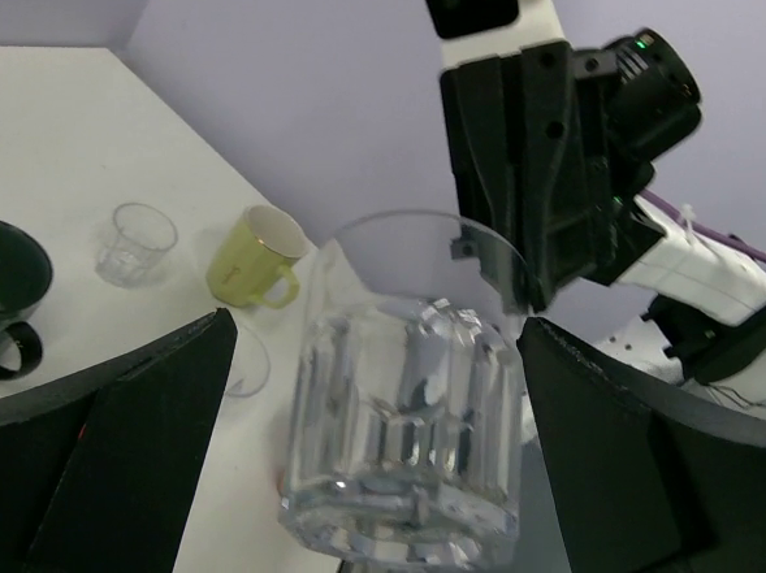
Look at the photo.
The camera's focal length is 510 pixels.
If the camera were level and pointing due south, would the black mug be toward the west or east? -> East
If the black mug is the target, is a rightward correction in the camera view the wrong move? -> Yes
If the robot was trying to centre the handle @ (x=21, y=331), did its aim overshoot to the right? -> Yes
